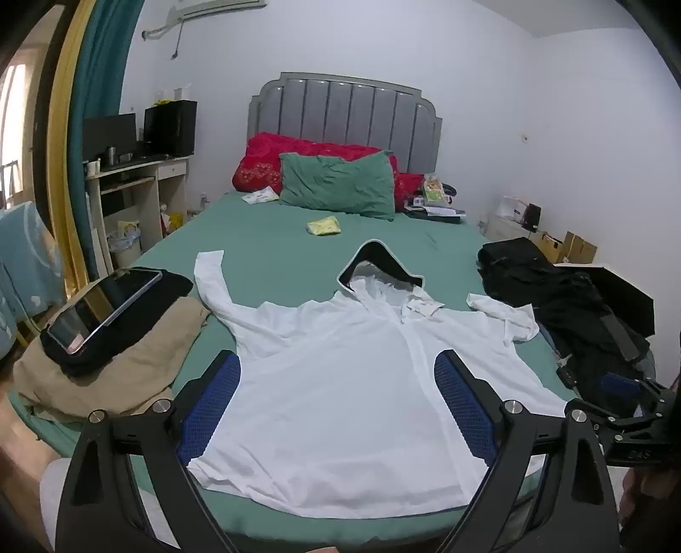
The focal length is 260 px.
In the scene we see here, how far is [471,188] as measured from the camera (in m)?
2.006

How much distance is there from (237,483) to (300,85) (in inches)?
81.48

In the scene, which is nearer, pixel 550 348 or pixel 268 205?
pixel 550 348

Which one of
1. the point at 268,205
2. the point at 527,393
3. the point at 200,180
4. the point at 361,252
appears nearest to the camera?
the point at 527,393

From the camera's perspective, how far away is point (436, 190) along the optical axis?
56.94 inches

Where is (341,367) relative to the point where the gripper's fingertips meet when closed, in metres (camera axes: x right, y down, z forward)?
(0.008, 0.104, 0.266)

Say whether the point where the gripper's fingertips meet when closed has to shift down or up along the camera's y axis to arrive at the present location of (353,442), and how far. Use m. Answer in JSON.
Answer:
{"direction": "down", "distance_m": 0.166}

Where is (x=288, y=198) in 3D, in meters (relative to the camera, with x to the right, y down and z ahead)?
(-0.256, -0.419, 1.326)

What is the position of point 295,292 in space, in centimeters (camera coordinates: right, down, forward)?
(-9.4, 3.1, 59.3)

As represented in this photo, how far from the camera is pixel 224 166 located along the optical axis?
1780 mm

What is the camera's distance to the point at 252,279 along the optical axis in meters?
0.623

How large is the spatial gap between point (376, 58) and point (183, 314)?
2.061 metres

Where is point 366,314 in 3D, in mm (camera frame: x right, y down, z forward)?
(59, 74, 532)

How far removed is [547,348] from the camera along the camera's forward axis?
0.467 m

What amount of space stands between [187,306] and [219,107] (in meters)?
1.855

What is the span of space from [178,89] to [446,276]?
2082mm

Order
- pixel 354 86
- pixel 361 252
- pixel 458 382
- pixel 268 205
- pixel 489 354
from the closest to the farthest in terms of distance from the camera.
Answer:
pixel 458 382, pixel 489 354, pixel 361 252, pixel 268 205, pixel 354 86

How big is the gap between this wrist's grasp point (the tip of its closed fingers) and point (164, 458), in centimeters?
9.7

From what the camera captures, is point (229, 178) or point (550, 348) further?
point (229, 178)

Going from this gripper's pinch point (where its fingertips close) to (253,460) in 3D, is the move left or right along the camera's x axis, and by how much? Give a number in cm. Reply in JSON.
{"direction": "left", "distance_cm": 9.3}

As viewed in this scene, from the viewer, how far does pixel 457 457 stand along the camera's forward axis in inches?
10.04

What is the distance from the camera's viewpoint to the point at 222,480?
0.201 m

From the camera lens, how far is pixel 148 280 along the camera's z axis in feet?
1.268

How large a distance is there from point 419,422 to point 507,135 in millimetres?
2517

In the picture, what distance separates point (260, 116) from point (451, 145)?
151.4 centimetres

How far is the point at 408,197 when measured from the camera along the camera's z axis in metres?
1.415

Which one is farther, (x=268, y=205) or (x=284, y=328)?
(x=268, y=205)
